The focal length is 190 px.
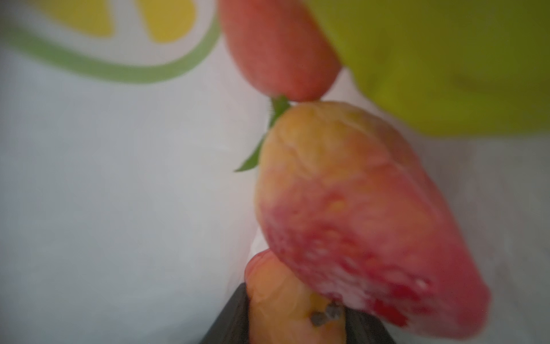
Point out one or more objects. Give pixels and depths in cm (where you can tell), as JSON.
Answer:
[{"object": "red-yellow fruit", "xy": [357, 223]}, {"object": "red fruit", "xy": [276, 50]}, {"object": "green pear", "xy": [446, 59]}, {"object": "pink-orange peach", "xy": [276, 286], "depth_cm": 8.2}]

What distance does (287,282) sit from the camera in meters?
0.08

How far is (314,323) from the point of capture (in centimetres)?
7.7

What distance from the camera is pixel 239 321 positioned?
7.0 centimetres

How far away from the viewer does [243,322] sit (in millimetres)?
74

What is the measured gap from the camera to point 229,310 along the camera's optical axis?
7.3cm

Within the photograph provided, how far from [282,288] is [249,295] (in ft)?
0.05

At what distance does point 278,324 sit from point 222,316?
0.02 metres

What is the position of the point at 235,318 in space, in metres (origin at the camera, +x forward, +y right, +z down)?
(0.070, -0.020, 0.048)

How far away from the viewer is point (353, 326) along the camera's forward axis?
0.07 metres

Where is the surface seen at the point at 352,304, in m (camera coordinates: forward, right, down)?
(0.074, 0.024, 0.046)

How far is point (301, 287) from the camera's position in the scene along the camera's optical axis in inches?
3.28

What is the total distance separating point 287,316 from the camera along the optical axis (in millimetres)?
78
